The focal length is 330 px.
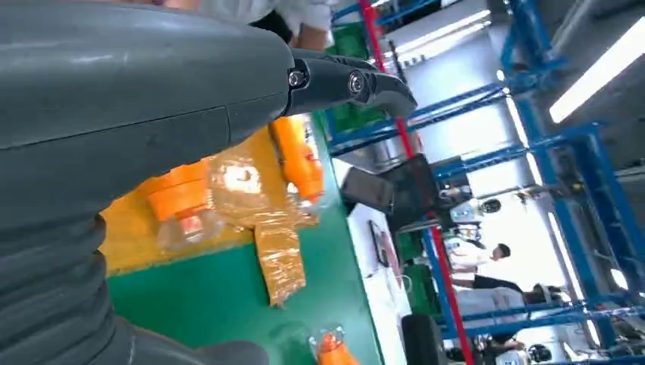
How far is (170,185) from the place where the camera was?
33.6 cm

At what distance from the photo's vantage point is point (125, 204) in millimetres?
314

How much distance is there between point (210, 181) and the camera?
435 millimetres

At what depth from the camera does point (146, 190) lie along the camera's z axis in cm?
33.5

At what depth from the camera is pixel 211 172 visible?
0.443 m
